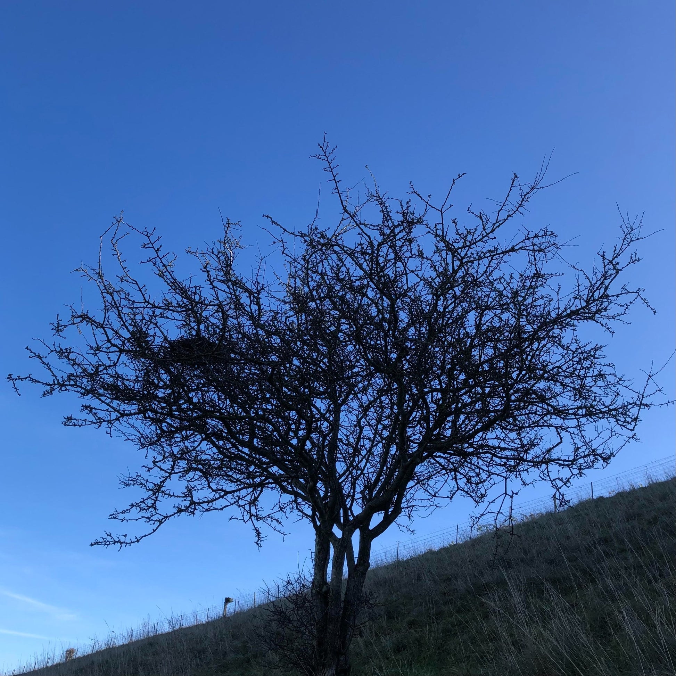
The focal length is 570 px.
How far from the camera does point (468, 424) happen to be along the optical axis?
5.79m

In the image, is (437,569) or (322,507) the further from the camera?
(437,569)

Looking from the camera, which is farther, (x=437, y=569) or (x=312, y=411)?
(x=437, y=569)

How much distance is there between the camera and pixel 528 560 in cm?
915

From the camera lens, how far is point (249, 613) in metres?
12.3

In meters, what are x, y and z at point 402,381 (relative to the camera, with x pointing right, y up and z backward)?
(0.59, -0.40, -5.14)

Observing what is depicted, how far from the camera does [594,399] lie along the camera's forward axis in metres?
5.65

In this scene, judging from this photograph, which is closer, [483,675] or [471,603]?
[483,675]

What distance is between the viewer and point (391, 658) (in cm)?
659

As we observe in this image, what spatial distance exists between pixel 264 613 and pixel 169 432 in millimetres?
6769

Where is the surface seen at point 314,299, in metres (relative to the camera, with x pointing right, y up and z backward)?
(-0.24, 0.39, -5.65)

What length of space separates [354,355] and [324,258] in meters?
1.07

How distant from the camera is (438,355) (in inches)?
218

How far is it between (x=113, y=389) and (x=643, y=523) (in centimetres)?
853

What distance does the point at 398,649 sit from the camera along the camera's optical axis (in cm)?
693

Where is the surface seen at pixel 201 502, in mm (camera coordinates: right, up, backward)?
(-1411, -1702, -5852)

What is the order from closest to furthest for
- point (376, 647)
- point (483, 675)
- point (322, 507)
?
point (483, 675) < point (322, 507) < point (376, 647)

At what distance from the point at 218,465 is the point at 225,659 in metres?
4.24

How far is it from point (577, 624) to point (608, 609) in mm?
662

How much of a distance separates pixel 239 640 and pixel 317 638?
5.24m

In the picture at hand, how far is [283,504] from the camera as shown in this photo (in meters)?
6.55

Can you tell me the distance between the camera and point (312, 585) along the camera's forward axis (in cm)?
555

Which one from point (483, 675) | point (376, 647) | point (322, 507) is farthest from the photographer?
point (376, 647)
